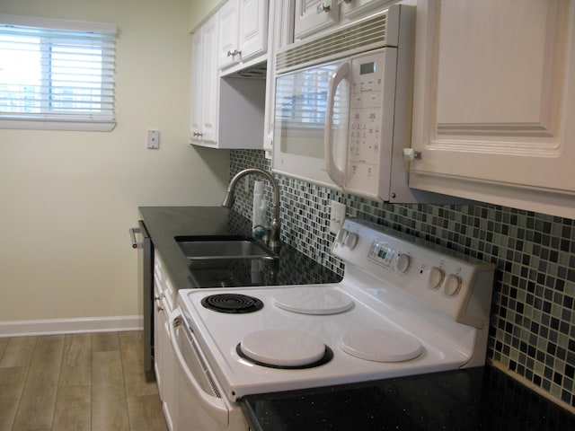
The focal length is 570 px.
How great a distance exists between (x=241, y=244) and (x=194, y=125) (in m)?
1.11

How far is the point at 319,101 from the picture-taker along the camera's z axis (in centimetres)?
144

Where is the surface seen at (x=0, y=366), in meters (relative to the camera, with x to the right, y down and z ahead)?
(-1.61, 0.85, 3.20)

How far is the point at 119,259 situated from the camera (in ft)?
12.5

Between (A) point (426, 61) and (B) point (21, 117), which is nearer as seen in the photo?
(A) point (426, 61)

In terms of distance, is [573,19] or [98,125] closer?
[573,19]

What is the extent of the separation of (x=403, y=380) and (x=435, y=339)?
0.20 m

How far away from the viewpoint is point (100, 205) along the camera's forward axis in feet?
12.1

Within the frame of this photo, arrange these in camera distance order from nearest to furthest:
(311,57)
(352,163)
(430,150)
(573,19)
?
1. (573,19)
2. (430,150)
3. (352,163)
4. (311,57)

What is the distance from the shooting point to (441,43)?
1.03 metres

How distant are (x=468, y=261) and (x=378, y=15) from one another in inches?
22.8

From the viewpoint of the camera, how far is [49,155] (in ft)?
11.7

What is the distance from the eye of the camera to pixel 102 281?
380 centimetres

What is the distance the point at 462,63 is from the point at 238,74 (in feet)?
6.41

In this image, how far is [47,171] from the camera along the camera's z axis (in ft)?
11.7

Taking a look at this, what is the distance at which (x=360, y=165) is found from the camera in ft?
4.01

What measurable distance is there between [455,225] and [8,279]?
3.11 metres

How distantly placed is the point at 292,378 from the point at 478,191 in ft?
1.78

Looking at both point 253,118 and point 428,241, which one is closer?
point 428,241

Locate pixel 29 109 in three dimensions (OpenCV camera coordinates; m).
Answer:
(-1.59, -0.65, 3.51)

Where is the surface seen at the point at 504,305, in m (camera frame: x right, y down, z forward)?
(0.49, 0.21, 1.30)

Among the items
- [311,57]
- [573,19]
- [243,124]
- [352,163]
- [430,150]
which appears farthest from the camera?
[243,124]

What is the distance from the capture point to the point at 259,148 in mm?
3008
